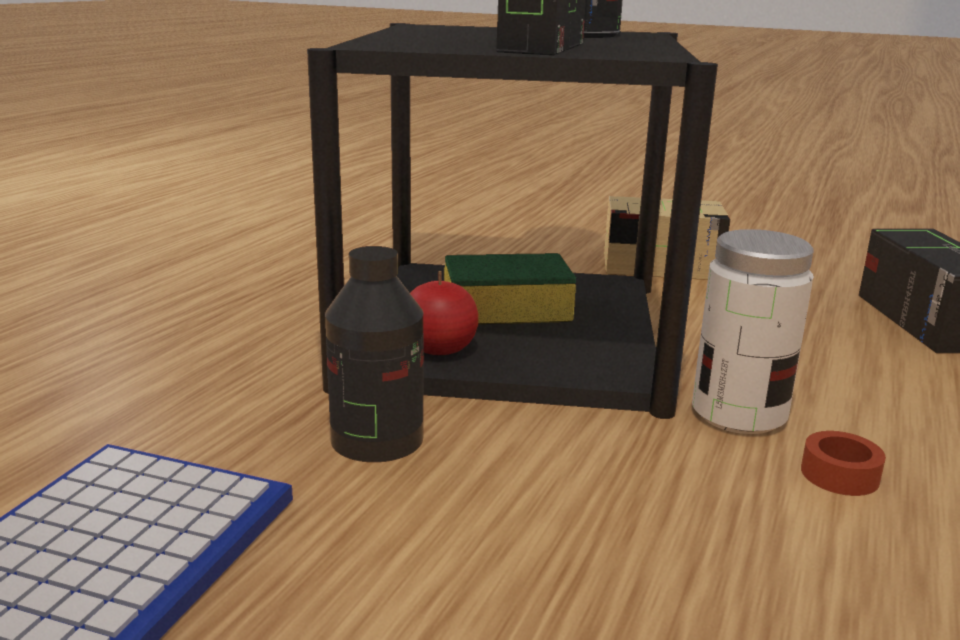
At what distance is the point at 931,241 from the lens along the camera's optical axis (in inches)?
31.98

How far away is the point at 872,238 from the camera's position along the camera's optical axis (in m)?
0.848

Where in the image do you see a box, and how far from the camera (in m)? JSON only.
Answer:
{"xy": [916, 284], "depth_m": 0.775}

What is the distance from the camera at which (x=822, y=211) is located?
117.7cm

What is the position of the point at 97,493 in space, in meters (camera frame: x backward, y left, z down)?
(-0.495, 0.213, 0.097)

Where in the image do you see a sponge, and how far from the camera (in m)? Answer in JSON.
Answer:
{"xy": [515, 286], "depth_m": 0.735}

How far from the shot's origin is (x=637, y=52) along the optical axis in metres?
0.601

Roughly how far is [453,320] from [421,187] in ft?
2.041

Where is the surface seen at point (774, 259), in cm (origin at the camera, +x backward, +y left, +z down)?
(-56.0, -18.6, -3.8)

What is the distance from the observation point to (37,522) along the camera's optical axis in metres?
0.473

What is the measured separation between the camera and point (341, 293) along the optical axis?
0.547m

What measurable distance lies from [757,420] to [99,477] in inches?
16.45

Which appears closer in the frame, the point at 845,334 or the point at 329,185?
the point at 329,185

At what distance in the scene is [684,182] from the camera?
1.854 ft

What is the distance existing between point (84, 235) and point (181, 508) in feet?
2.028

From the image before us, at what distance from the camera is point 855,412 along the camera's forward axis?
645mm

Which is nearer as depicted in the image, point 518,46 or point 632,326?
point 518,46

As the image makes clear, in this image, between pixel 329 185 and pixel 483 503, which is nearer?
pixel 483 503

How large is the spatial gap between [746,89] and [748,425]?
1.928 meters
